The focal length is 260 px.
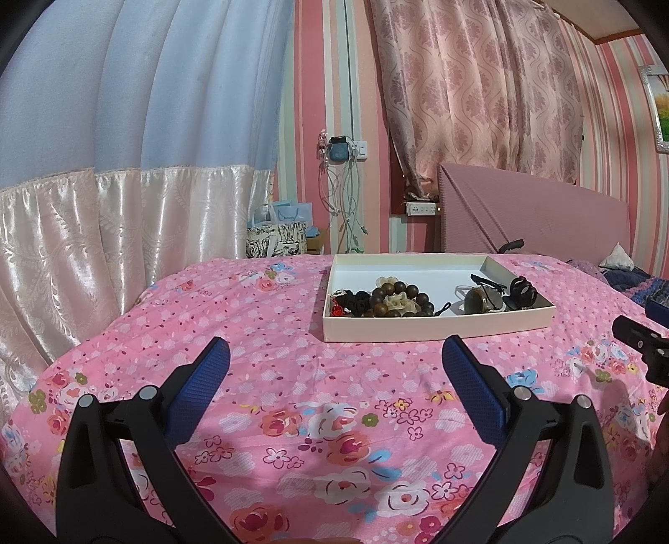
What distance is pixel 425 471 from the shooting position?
4.97 inches

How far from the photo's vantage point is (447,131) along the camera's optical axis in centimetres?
103.5

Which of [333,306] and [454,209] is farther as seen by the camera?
[454,209]

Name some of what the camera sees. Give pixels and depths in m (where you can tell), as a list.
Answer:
- pale blue curtain (146, 84)
- wall socket (360, 145): 1.098 m
- pink floral bedspread (293, 377): 0.233 m

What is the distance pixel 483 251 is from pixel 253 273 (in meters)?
1.08

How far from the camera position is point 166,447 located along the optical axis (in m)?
0.04

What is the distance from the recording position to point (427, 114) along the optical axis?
100.6 centimetres

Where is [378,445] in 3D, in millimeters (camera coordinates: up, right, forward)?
(-132, 32, 156)

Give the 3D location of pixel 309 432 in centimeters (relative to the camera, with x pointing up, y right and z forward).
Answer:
(-12.9, -1.9, 17.0)

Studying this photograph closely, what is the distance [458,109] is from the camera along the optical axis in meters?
1.01

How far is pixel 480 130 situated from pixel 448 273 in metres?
1.01

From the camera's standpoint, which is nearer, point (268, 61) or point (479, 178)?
point (268, 61)

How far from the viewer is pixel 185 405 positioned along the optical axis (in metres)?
0.07

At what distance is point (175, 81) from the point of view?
0.36 m

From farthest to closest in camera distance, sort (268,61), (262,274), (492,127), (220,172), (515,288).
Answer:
(492,127) > (268,61) > (220,172) > (262,274) > (515,288)

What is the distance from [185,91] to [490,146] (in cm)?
132.2

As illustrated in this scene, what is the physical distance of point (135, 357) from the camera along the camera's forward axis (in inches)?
8.73

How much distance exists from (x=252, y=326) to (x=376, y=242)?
1.00m
